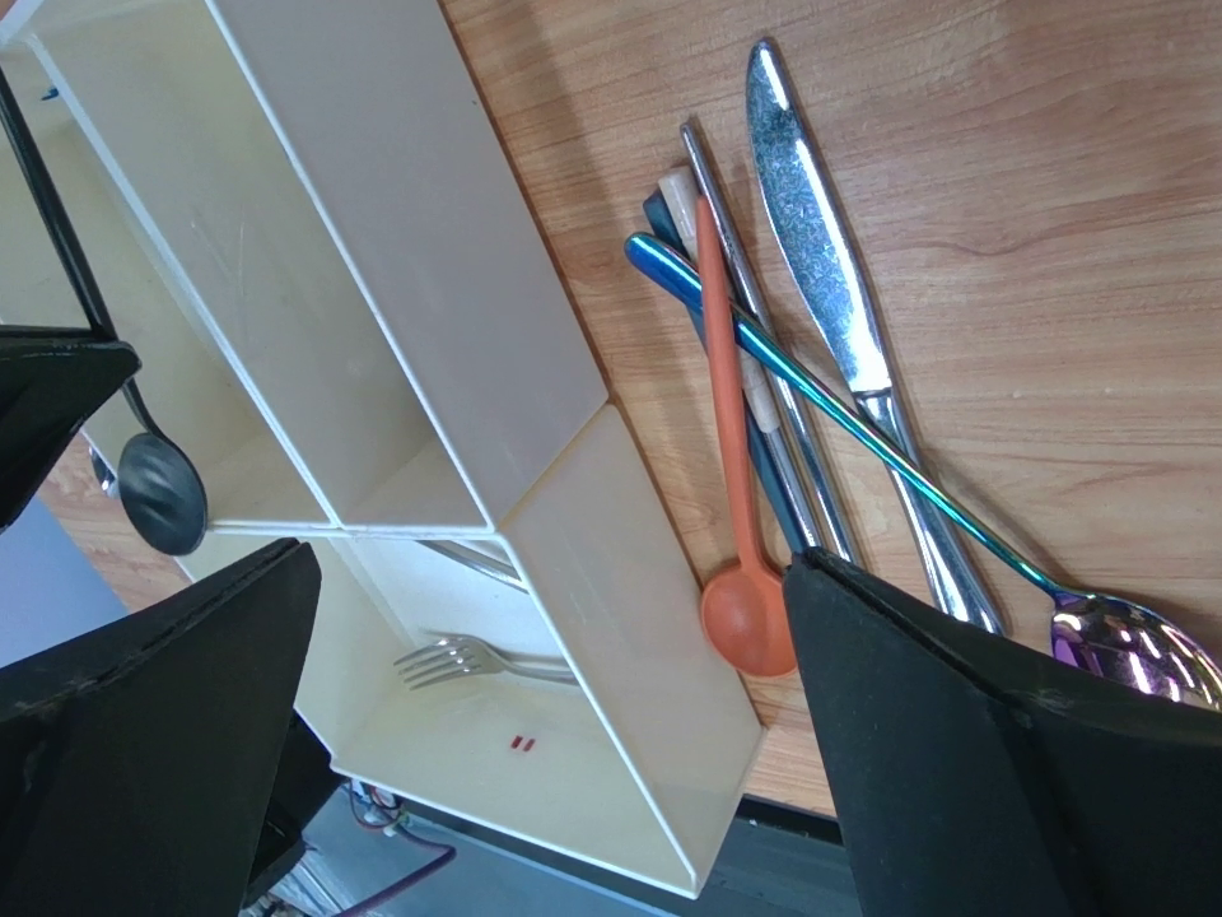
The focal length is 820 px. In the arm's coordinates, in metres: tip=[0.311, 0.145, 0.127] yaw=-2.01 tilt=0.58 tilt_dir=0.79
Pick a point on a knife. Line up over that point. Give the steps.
Knife: pixel (825, 287)
Going straight down, the gripper lands at: (768, 291)
Offset right in the image ≈ 0.015 m
Offset up in the image ≈ 0.006 m
Image right, in the arm's axes = (cos(yaw), sin(yaw)) = (cos(-2.01), sin(-2.01)) = (-0.425, -0.905)
Image up, in the arm's axes = (-sin(yaw), cos(yaw)) = (0.905, -0.425)
Move = offset right × image right + offset up × image up = 0.015 × (-0.425, -0.905) + 0.006 × (0.905, -0.425) = (-0.001, -0.016) m
Goal = tip + move = (0.311, 0.145) + (-0.001, -0.016) = (0.310, 0.129) m
Distance to move = √((-0.001)² + (-0.016)²) = 0.016 m
Lined up before the move (within 0.02 m)? 0.016 < 0.02, so yes
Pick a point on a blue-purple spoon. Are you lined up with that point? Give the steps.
Blue-purple spoon: pixel (894, 459)
Going straight down, the gripper lands at: (768, 291)
Offset right in the image ≈ 0.044 m
Offset up in the image ≈ -0.037 m
Image right, in the arm's axes = (cos(yaw), sin(yaw)) = (cos(-2.01), sin(-2.01)) = (-0.425, -0.905)
Image up, in the arm's axes = (-sin(yaw), cos(yaw)) = (0.905, -0.425)
Move = offset right × image right + offset up × image up = 0.044 × (-0.425, -0.905) + (-0.037) × (0.905, -0.425) = (-0.052, -0.024) m
Goal = tip + move = (0.311, 0.145) + (-0.052, -0.024) = (0.259, 0.121) m
Distance to move = √((-0.052)² + (-0.024)²) = 0.057 m
Lined up (within 0.02 m)? 0.057 ≥ 0.02, so no
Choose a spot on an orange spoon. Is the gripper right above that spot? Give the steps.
Orange spoon: pixel (731, 441)
Going straight down, the gripper lands at: (768, 291)
Offset right in the image ≈ -0.001 m
Offset up in the image ≈ -0.043 m
Image right, in the arm's axes = (cos(yaw), sin(yaw)) = (cos(-2.01), sin(-2.01)) = (-0.425, -0.905)
Image up, in the arm's axes = (-sin(yaw), cos(yaw)) = (0.905, -0.425)
Move = offset right × image right + offset up × image up = -0.001 × (-0.425, -0.905) + (-0.043) × (0.905, -0.425) = (-0.038, 0.019) m
Goal = tip + move = (0.311, 0.145) + (-0.038, 0.019) = (0.273, 0.164) m
Distance to move = √((-0.038)² + 0.019²) = 0.042 m
Lined up (within 0.02 m)? 0.042 ≥ 0.02, so no
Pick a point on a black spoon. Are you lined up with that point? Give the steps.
Black spoon: pixel (162, 490)
Going straight down, the gripper lands at: (768, 291)
Offset right in the image ≈ -0.205 m
Offset up in the image ≈ -0.107 m
Image right, in the arm's axes = (cos(yaw), sin(yaw)) = (cos(-2.01), sin(-2.01)) = (-0.425, -0.905)
Image up, in the arm's axes = (-sin(yaw), cos(yaw)) = (0.905, -0.425)
Move = offset right × image right + offset up × image up = -0.205 × (-0.425, -0.905) + (-0.107) × (0.905, -0.425) = (-0.010, 0.231) m
Goal = tip + move = (0.311, 0.145) + (-0.010, 0.231) = (0.301, 0.376) m
Distance to move = √((-0.010)² + 0.231²) = 0.231 m
Lined up (within 0.02 m)? 0.231 ≥ 0.02, so no
